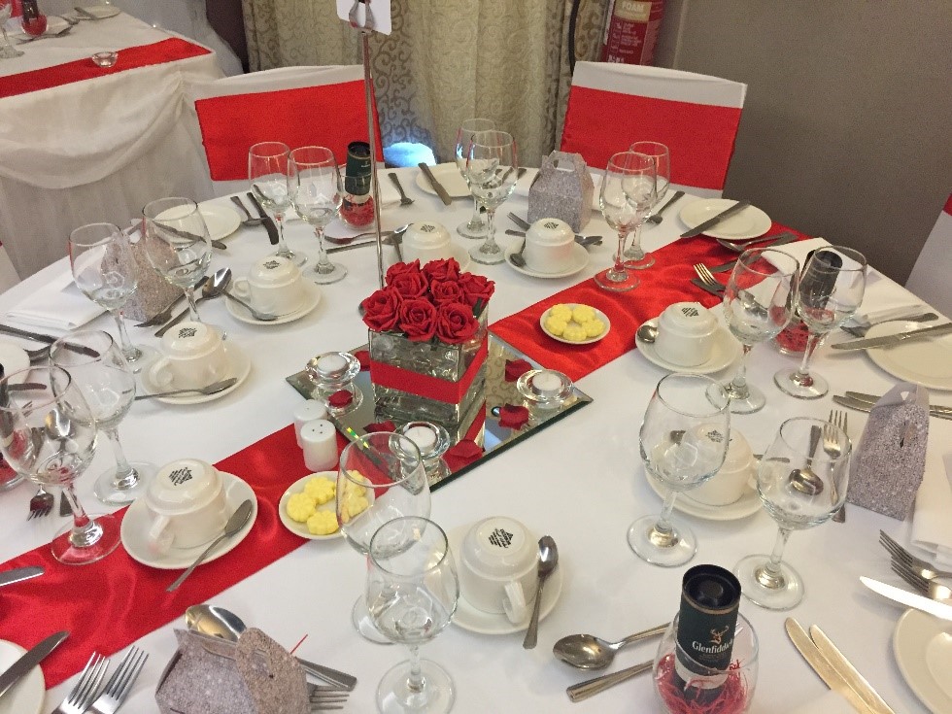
### How far does the camera sit from the silver glitter favour box at (x=892, y=453)?
[A] 0.760 m [B] 1.602 m [C] 1.104 m [D] 2.325 m
C

### How far does the camera sit from the wine glass at (x=377, y=497)?
[A] 0.963 m [B] 0.681 m
A

### How far does the camera sit from the white saucer at (x=185, y=554)?
[A] 1.063 m [B] 0.504 m
A

### How far does the camera sit from the silver spoon at (x=543, y=575)?
[A] 4.468 m [B] 1.040 m [C] 9.260 m [D] 2.156 m
B

### How far does the camera sit from the spot at pixel (x=613, y=392)?
[A] 1.291 m [B] 0.850 m [C] 0.560 m
A

### How far does the camera sit from the spot at pixel (x=22, y=556)?
[A] 1.621 m [B] 1.063 m
B

### Distance of the wine glass at (x=377, y=497) relative to the white saucer at (x=185, y=554)?
[A] 0.455 m [B] 0.319 m [C] 0.156 m [D] 0.223 m
D

### What's the z-distance of the spot at pixel (x=500, y=386) from the camera?
[A] 2.733 m [B] 1.301 m
B

